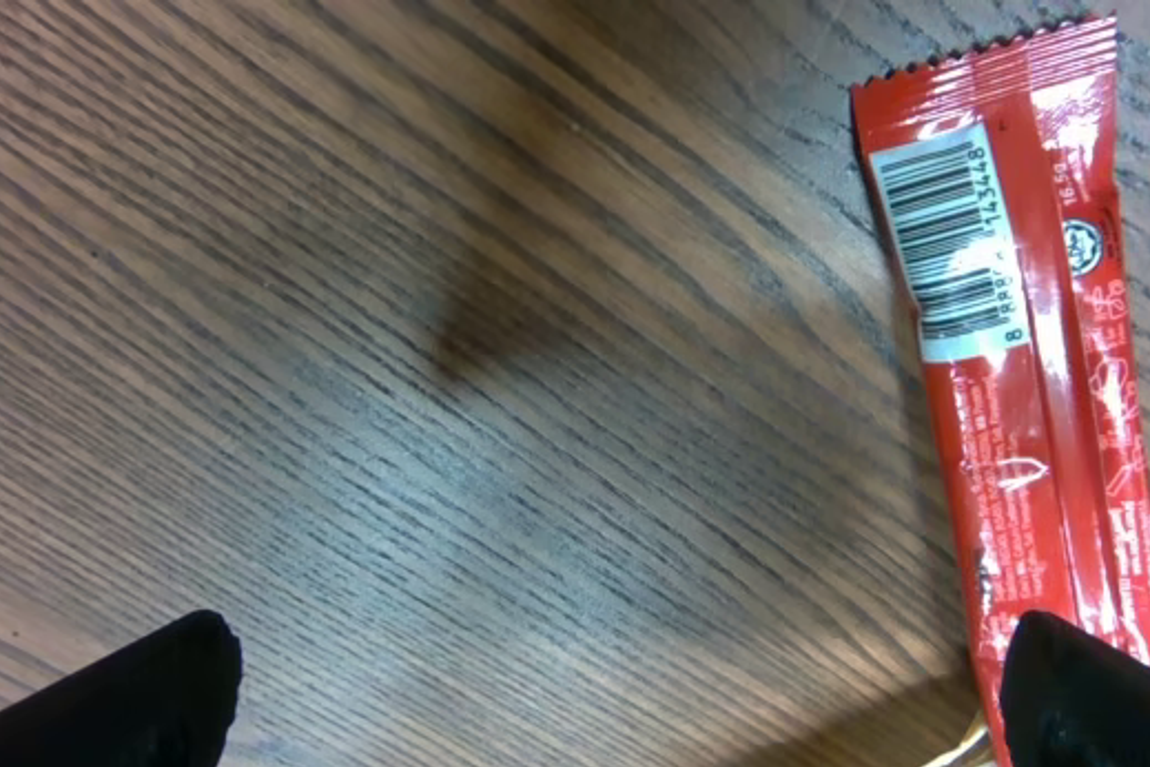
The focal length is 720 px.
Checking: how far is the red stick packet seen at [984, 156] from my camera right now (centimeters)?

It's about 10.1 centimeters away.

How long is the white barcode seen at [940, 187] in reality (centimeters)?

It comes to about 3.3 centimeters.

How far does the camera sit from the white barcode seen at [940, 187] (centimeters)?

I'd estimate 10.3 centimeters.

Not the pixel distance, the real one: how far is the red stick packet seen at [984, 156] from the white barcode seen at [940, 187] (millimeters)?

7 millimeters

